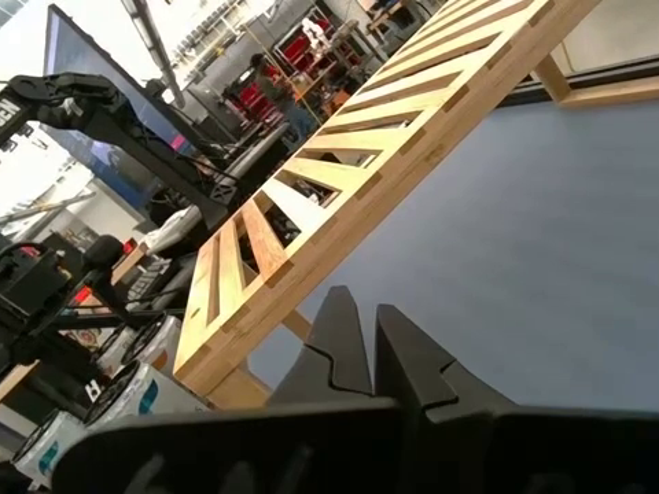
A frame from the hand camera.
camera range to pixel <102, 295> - 0.508 m.
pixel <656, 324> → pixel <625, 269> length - 0.045 m.
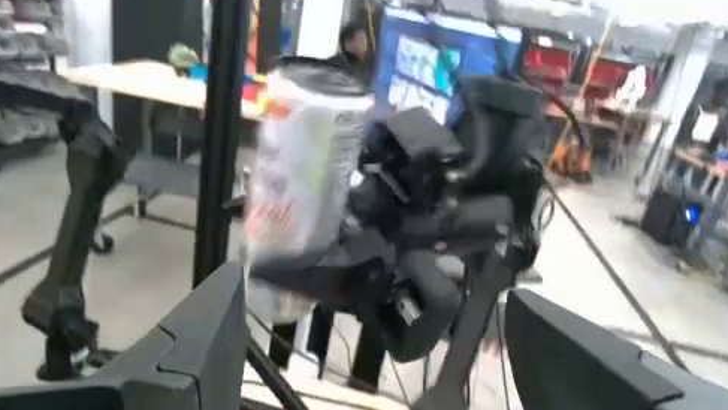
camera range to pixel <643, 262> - 4.061 m.
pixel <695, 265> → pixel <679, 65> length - 1.924 m.
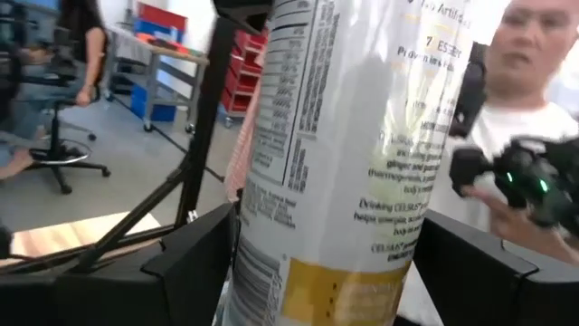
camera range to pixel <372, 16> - 0.065 m.
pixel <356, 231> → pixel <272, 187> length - 0.024 m.
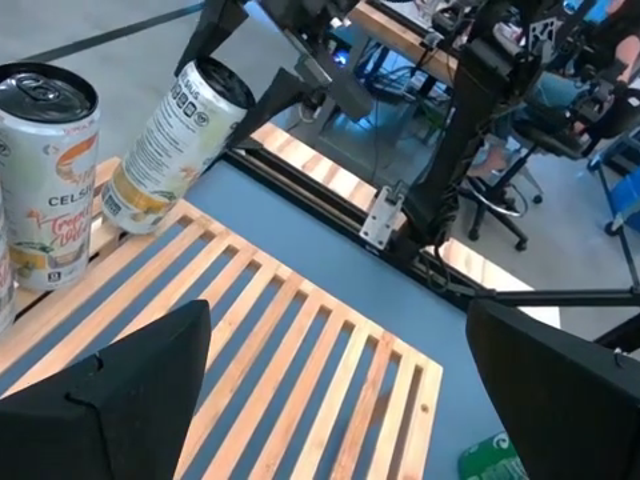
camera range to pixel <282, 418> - 0.330 m.
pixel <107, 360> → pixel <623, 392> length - 0.080 m.
